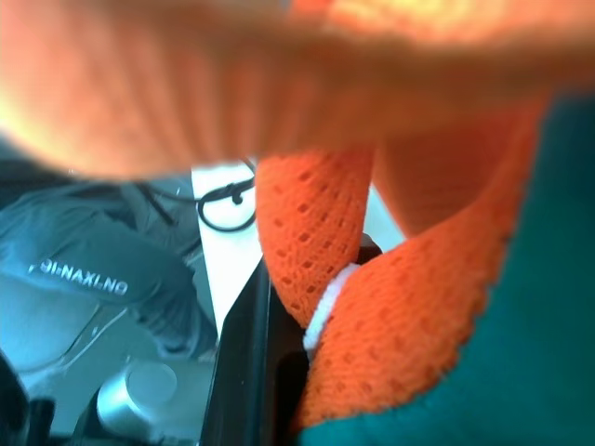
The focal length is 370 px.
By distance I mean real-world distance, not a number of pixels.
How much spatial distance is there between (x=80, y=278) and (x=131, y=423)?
1.145 ft

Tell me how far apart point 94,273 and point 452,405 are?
66.3cm

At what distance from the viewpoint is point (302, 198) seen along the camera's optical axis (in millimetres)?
63

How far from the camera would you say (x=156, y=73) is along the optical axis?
66mm

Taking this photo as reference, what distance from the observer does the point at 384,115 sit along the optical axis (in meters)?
0.061

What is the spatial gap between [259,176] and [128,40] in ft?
0.104

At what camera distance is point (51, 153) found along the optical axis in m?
0.088

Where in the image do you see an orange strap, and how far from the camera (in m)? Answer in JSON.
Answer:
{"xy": [306, 242], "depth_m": 0.061}

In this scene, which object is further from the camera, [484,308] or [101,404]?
[101,404]

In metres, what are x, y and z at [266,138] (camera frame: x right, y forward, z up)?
(-0.005, 0.064, 0.015)

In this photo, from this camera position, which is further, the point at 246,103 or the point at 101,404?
the point at 101,404

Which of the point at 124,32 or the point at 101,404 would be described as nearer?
the point at 124,32

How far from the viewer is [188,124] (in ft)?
0.234

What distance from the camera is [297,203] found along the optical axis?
2.47 inches

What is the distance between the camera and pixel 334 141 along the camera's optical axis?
0.063 meters

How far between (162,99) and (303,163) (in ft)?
0.100

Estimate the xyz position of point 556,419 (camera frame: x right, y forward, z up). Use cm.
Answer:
(3.1, 4.3, -2.3)

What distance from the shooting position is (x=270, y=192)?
0.212 feet
